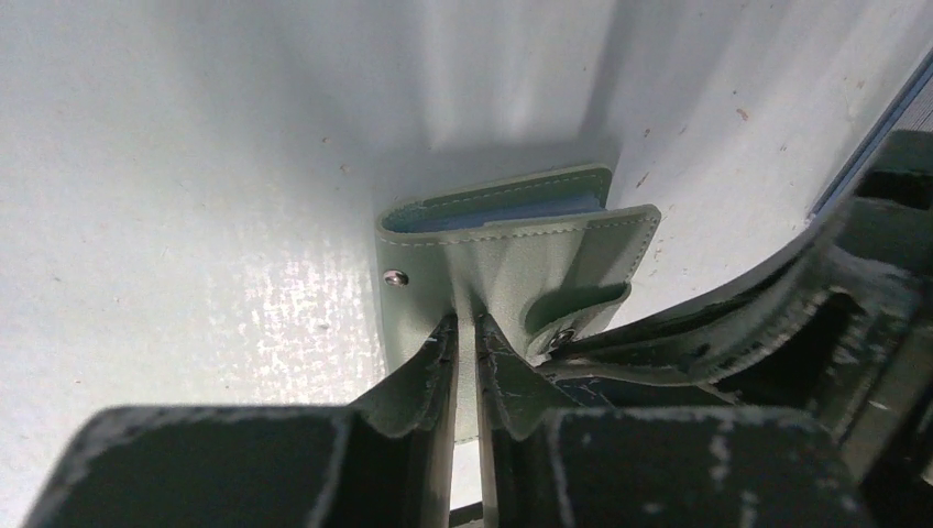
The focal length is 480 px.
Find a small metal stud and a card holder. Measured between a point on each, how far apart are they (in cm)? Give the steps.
Small metal stud: pixel (396, 279), depth ≈ 12.6 cm
Card holder: pixel (513, 248), depth ≈ 12.9 cm
Difference in the image plane ≈ 3.2 cm
Depth difference = 12.9 - 12.6 = 0.3 cm
Total distance = sqrt(difference in the image plane^2 + depth difference^2) = sqrt(3.2^2 + 0.3^2) = 3.2 cm
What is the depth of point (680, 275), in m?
0.197
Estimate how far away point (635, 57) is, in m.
0.121
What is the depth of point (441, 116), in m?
0.113
